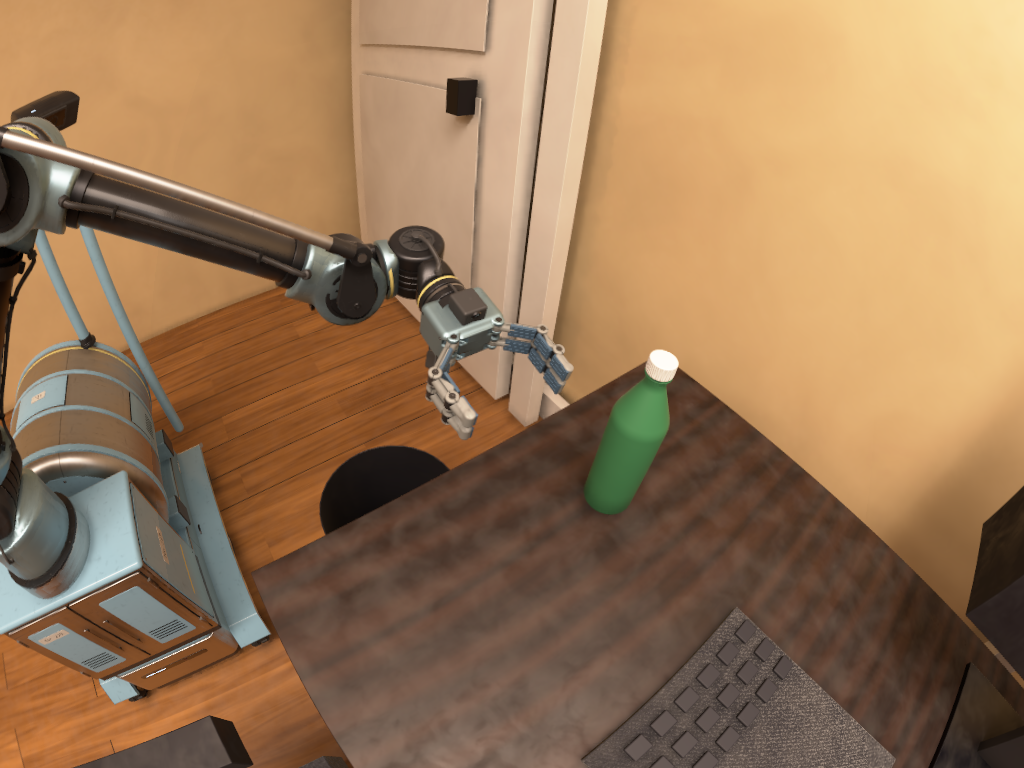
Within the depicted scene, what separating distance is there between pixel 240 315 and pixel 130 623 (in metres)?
1.716

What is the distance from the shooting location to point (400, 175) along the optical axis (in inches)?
61.33

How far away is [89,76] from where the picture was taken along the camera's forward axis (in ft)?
3.123

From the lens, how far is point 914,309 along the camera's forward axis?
607mm

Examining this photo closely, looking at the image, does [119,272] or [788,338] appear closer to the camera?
[788,338]

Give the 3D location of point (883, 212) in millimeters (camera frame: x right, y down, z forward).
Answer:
(659, -304, 593)

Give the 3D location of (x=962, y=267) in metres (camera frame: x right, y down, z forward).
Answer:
(0.767, -0.198, 0.501)

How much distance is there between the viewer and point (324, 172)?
1.962 metres

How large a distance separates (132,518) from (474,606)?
0.649 meters

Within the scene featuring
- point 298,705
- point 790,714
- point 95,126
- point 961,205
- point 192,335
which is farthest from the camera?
point 192,335

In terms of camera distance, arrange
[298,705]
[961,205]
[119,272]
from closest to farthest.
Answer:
[961,205] < [298,705] < [119,272]

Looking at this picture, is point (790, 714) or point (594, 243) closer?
point (790, 714)

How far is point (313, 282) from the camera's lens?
494mm

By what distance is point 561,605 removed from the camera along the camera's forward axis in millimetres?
481

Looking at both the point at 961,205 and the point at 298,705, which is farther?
the point at 298,705

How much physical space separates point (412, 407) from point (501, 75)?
115.2 cm

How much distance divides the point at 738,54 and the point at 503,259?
2.715 feet

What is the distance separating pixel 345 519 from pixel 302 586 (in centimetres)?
80.1

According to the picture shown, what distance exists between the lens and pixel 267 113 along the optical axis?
5.231 ft

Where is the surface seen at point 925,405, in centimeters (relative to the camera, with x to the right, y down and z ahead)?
(79.7, 4.1, 63.8)

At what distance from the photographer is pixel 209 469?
4.466ft

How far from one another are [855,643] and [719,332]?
0.746 metres

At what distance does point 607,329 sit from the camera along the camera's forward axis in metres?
1.319
